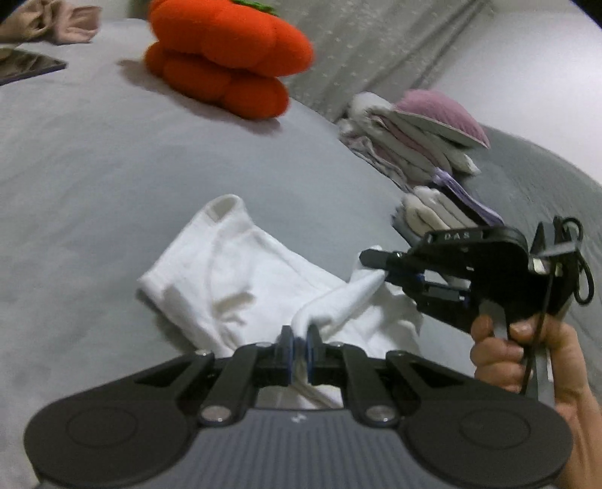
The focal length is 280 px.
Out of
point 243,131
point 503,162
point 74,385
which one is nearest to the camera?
point 74,385

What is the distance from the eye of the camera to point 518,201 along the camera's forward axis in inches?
33.40

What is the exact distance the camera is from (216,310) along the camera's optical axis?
0.156m

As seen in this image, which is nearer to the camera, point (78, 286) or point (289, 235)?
point (78, 286)

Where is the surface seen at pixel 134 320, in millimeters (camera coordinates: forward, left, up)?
(134, 91, -31)

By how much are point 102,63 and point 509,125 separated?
176.4 cm

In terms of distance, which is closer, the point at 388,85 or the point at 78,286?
the point at 78,286

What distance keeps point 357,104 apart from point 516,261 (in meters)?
1.236

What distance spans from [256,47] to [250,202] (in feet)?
1.026

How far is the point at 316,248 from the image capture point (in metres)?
0.312

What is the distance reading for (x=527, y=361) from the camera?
13.7 cm

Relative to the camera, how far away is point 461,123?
84.4cm

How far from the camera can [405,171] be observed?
108.8 centimetres

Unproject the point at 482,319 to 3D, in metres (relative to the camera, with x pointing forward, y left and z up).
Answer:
(0.176, -0.137, -0.041)

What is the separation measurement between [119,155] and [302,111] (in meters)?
1.087

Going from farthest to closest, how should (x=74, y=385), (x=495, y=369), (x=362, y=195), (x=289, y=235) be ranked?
(x=362, y=195)
(x=289, y=235)
(x=495, y=369)
(x=74, y=385)

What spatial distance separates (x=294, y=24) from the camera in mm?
1681

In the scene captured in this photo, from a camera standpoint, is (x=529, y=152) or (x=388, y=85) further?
(x=388, y=85)

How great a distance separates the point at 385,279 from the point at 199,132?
313 millimetres

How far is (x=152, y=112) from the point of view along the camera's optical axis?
0.310 metres

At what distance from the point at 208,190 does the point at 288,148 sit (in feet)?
1.069

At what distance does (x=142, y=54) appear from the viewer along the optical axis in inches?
19.79

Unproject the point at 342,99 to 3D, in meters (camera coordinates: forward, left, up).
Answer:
(2.121, -0.370, 1.437)
